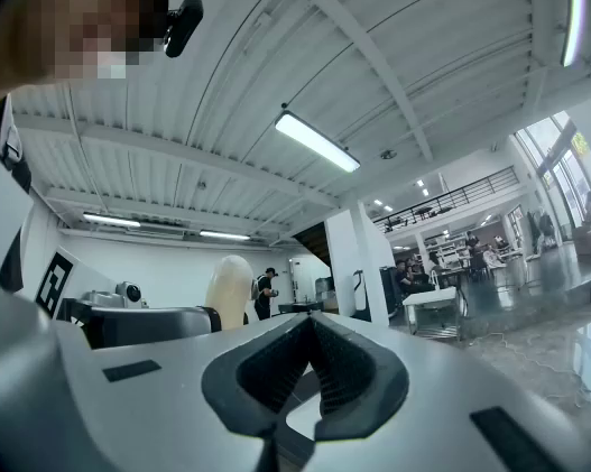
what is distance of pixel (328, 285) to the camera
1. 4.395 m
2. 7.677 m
1.
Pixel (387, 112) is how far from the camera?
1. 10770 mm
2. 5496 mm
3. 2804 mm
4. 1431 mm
4.
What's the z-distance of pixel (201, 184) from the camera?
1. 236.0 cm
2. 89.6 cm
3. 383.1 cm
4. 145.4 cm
1.
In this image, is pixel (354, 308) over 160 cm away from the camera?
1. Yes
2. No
1.
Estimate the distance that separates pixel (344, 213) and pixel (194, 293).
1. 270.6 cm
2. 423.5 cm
2.
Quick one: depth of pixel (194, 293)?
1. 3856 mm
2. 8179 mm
1.
